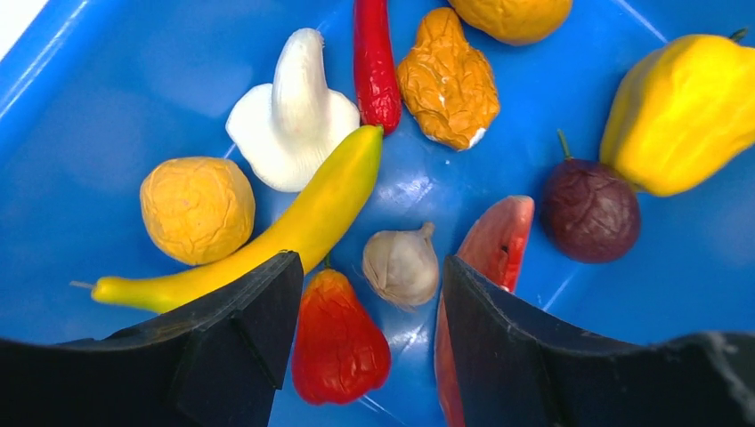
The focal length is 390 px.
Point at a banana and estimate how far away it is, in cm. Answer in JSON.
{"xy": [307, 230], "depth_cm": 21.8}
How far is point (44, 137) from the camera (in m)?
0.144
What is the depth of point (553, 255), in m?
0.265
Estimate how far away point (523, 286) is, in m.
0.265
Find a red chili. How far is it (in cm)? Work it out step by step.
Location: (376, 82)
Edges: (353, 69), (393, 64)
Span in the image = √((393 − 353)² + (69 − 64)²) = 40 px
True span ≈ 2.4 cm
Depth = focal length × true span ÷ span in the image = 390 × 2.4 ÷ 40 = 23.4 cm
